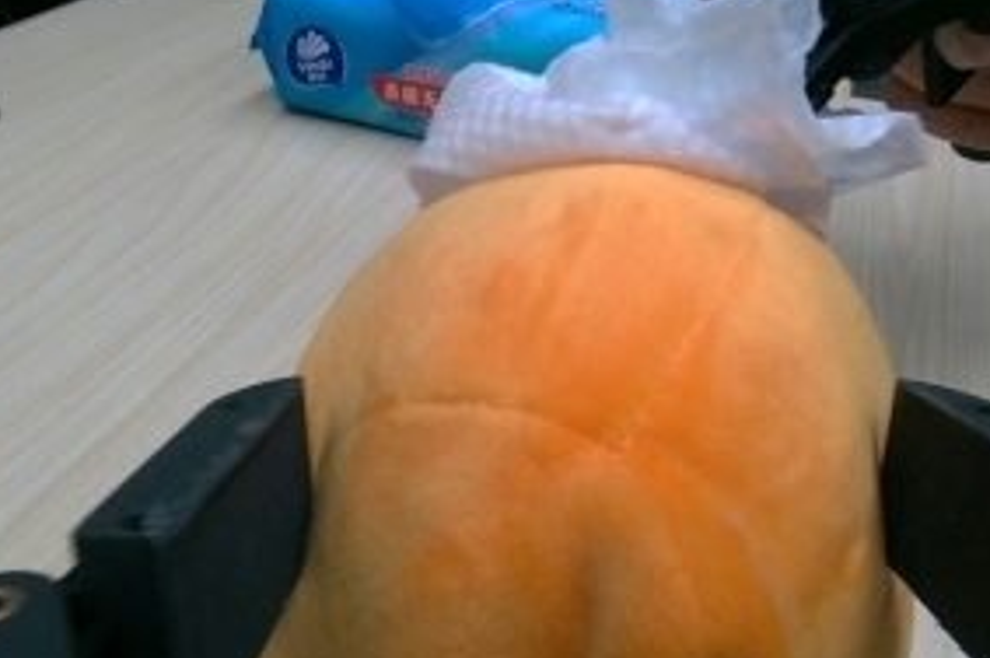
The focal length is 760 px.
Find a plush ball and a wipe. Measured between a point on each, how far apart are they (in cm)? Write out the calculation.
Plush ball: pixel (596, 607), depth ≈ 7.4 cm
Wipe: pixel (673, 96), depth ≈ 11.5 cm
Offset across the image ≈ 6.6 cm
Depth offset = 11.5 − 7.4 = 4.1 cm
Total distance = √(offset across the image² + depth offset²) = √(6.6² + 4.1²) = 7.8 cm
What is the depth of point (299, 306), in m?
0.27
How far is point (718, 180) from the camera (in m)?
0.11
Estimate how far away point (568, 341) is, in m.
0.08
